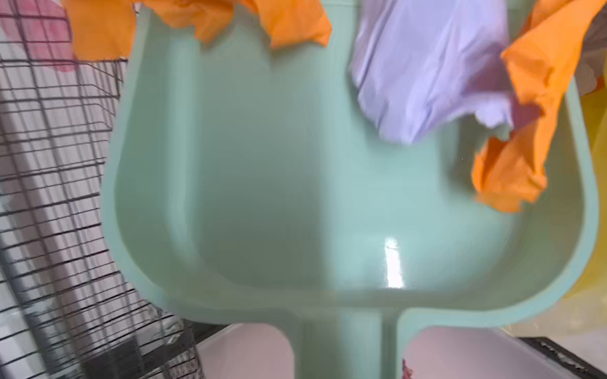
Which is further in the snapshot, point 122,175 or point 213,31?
point 213,31

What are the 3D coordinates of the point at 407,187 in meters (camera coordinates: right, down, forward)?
(0.038, -0.001, 0.121)

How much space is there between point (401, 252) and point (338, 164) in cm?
3.7

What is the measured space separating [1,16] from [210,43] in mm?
241

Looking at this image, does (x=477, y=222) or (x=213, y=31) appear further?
(x=213, y=31)

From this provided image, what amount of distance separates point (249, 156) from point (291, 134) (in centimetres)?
1.7

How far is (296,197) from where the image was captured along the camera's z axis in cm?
12.5

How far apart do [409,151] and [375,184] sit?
0.65 inches

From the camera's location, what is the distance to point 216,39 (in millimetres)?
141

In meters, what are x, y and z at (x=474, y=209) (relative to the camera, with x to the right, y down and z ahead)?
(0.060, 0.007, 0.115)

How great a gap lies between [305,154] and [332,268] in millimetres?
40

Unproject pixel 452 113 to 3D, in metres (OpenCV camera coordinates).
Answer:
(0.049, -0.023, 0.112)

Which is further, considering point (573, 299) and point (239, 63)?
point (239, 63)

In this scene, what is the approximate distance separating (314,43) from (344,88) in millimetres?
20

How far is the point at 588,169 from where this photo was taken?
90 millimetres

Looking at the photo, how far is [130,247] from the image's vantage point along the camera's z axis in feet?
0.327

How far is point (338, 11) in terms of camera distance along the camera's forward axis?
0.136 meters

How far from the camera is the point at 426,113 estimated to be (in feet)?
0.387

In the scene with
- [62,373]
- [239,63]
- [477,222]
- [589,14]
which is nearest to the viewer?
[589,14]

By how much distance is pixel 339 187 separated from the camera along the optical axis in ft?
0.406

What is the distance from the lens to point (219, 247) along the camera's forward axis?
0.410 ft

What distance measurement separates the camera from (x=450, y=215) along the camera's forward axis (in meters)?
0.116

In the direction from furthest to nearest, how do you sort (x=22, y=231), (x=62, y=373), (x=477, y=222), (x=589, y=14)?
(x=62, y=373) → (x=22, y=231) → (x=477, y=222) → (x=589, y=14)
